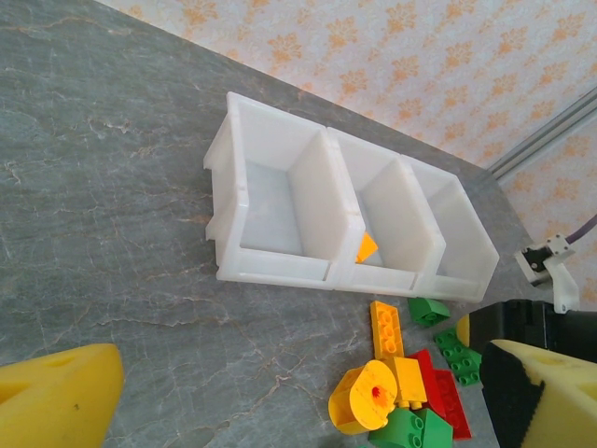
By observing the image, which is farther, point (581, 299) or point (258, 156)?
point (581, 299)

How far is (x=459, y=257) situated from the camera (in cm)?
50.8

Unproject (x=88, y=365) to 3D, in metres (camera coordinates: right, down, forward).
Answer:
(-0.046, 0.031, 0.081)

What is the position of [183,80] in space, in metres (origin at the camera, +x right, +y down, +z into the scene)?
(-0.140, -0.183, 0.463)

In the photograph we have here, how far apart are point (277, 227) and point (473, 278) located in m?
0.28

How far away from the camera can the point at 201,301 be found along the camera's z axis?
0.31 meters

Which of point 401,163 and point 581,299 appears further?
point 581,299

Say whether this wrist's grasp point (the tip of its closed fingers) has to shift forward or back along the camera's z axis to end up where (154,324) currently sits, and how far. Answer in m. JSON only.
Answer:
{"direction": "forward", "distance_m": 0.186}

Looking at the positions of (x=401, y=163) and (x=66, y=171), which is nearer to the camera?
(x=66, y=171)

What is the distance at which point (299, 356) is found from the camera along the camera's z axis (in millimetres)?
330

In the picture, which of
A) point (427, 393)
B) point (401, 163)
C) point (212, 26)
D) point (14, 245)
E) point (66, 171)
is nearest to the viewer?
point (14, 245)

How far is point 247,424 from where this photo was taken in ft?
0.90

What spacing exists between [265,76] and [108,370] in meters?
0.56

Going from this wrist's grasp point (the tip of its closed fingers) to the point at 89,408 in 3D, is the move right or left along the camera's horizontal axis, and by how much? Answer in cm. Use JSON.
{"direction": "left", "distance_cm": 4.7}

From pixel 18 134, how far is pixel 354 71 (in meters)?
0.51

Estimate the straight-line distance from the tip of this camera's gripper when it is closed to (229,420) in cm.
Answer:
21.3

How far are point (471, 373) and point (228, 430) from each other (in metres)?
0.28

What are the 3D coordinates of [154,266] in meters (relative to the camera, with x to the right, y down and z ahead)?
(-0.116, 0.035, 0.305)

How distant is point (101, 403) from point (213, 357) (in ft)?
0.70

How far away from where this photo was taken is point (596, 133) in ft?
2.48

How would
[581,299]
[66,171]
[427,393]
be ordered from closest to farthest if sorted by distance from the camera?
[66,171]
[427,393]
[581,299]

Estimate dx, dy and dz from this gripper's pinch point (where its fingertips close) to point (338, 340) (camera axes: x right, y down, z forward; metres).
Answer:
(0.043, 0.079, 0.269)

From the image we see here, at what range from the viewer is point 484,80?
698 millimetres

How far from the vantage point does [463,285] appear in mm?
460

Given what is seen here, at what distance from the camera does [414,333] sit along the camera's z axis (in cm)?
42.5

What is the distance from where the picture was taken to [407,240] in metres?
0.44
